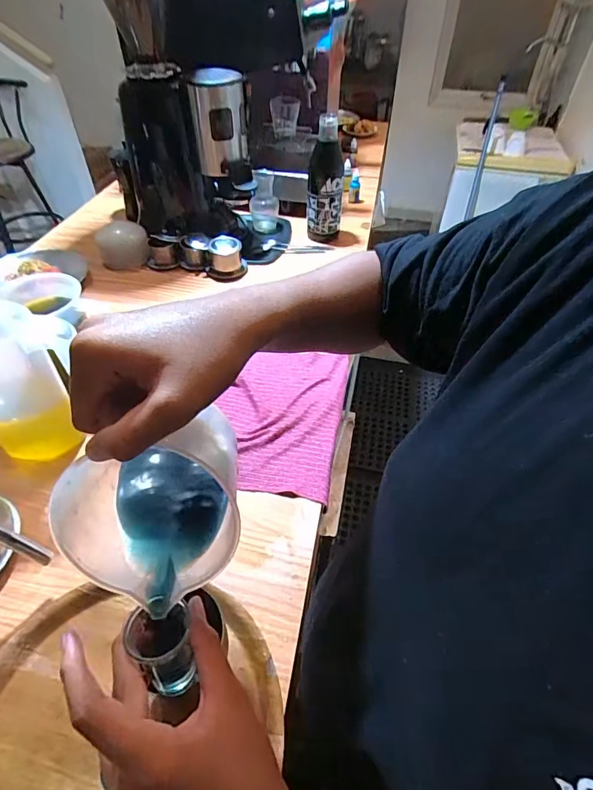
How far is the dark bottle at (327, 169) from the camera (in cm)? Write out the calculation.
Opposite edges: (328, 113), (322, 242)
Actual size ~ 30.5 cm
Size in pixels = sqrt((328 - 322)**2 + (242 - 113)**2) = 129 px
Focal length ~ 420 px
Depth = focal length * actual size / size in pixels = 420 * 30.5 / 129 = 99.3 cm
